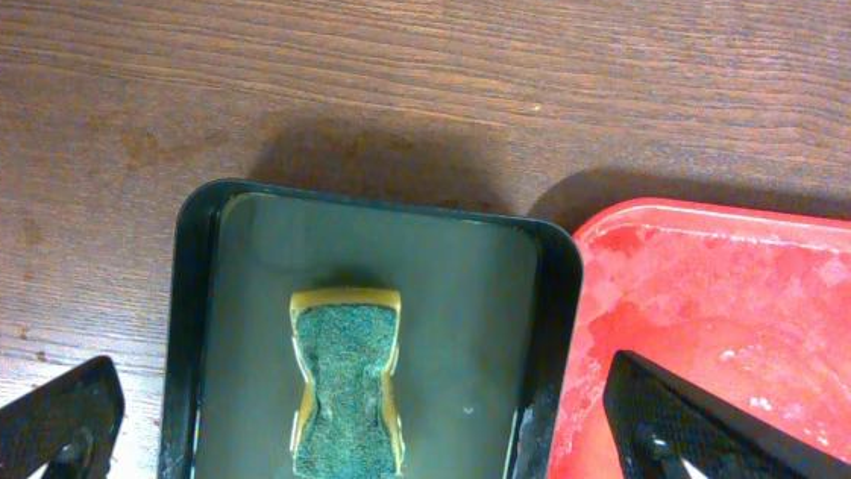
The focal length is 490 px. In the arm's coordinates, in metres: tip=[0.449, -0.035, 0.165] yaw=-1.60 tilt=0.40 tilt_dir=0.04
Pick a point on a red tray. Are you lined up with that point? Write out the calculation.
Red tray: pixel (718, 287)
Going straight down, the gripper lands at: (375, 253)
Error right in the picture ≈ 0.186 m
Error up in the picture ≈ -0.017 m
Picture right, in the arm's axes = (cos(yaw), sin(yaw)) = (cos(-1.60), sin(-1.60)) = (-0.029, -1.000)
Picture up, in the arm's axes = (-sin(yaw), cos(yaw)) = (1.000, -0.029)
Move = error right × picture right + error up × picture up = 0.186 × (-0.029, -1.000) + (-0.017) × (1.000, -0.029) = (-0.022, -0.186) m
Goal = tip + move = (0.449, -0.035) + (-0.022, -0.186) = (0.427, -0.221) m
Distance to move = √((-0.022)² + (-0.186)²) = 0.187 m
Lined up (within 0.02 m)? 0.187 ≥ 0.02, so no
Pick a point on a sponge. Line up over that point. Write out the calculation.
Sponge: pixel (346, 438)
Going straight down, the gripper lands at: (375, 253)
Error right in the picture ≈ -0.013 m
Error up in the picture ≈ -0.089 m
Picture right, in the arm's axes = (cos(yaw), sin(yaw)) = (cos(-1.60), sin(-1.60)) = (-0.029, -1.000)
Picture up, in the arm's axes = (-sin(yaw), cos(yaw)) = (1.000, -0.029)
Move = error right × picture right + error up × picture up = -0.013 × (-0.029, -1.000) + (-0.089) × (1.000, -0.029) = (-0.089, 0.016) m
Goal = tip + move = (0.449, -0.035) + (-0.089, 0.016) = (0.360, -0.019) m
Distance to move = √((-0.089)² + 0.016²) = 0.090 m
Lined up already (within 0.02 m)? 0.090 ≥ 0.02, so no
